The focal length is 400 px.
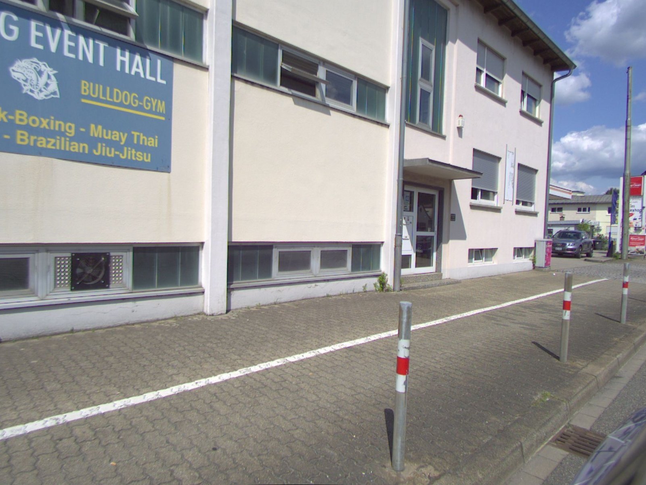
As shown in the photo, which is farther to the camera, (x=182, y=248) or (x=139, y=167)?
(x=182, y=248)

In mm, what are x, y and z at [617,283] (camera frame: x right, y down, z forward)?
(8312, 1115, 11911)

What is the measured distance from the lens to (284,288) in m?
6.80

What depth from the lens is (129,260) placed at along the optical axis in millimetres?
5052

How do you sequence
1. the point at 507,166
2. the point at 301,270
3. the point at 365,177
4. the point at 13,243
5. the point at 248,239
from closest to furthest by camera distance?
the point at 13,243, the point at 248,239, the point at 301,270, the point at 365,177, the point at 507,166

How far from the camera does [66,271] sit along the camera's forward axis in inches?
178

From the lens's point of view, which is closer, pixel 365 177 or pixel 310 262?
pixel 310 262

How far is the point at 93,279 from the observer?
4.82 meters

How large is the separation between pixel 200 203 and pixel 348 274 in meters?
3.39

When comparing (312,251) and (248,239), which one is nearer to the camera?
(248,239)

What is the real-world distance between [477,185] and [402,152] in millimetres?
4351

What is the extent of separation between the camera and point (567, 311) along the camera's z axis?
294 inches

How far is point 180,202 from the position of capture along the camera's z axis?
545cm

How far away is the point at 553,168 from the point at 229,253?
14181 mm

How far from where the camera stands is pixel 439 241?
10.6 m

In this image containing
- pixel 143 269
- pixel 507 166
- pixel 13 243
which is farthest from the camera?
pixel 507 166

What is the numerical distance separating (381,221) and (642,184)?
3449cm

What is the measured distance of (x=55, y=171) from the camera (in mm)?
4370

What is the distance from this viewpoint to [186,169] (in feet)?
17.9

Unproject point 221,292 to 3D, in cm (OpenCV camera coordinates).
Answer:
(-149, 70, 580)

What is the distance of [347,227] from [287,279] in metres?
1.80

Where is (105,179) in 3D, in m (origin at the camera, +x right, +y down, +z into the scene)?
(-2.66, -0.74, 4.75)

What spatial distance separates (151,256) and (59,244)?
108cm
